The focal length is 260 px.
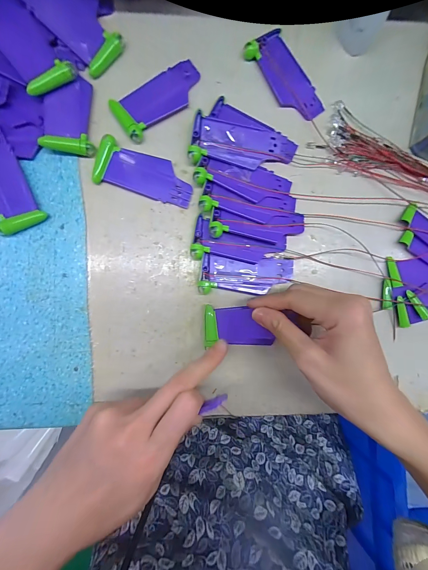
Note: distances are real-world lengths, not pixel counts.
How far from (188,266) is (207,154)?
106mm

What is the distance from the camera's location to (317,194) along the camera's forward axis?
0.845ft

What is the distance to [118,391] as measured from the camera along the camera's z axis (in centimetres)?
24.0

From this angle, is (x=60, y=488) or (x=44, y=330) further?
(x=44, y=330)

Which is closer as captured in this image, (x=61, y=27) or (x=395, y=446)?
(x=395, y=446)

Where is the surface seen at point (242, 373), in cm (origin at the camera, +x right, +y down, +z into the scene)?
(2.8, 8.7, 25.2)

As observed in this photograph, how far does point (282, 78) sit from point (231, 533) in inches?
16.35

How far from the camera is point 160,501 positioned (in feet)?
0.88

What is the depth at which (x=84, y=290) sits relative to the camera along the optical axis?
0.787 feet

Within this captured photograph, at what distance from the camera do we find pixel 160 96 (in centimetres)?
24.2

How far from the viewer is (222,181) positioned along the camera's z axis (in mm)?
241

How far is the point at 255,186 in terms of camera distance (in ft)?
0.80

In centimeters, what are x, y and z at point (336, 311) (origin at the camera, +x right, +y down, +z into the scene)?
(8.2, 1.8, 17.3)

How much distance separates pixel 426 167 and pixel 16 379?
1.437 ft

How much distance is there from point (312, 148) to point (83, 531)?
1.142 ft

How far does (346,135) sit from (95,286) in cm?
28.4

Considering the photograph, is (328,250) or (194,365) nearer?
(194,365)

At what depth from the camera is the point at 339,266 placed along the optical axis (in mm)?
260

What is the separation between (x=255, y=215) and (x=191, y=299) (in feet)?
0.33

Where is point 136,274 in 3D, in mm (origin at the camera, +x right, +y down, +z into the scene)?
(-74, -10, 244)

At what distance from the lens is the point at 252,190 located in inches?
9.56
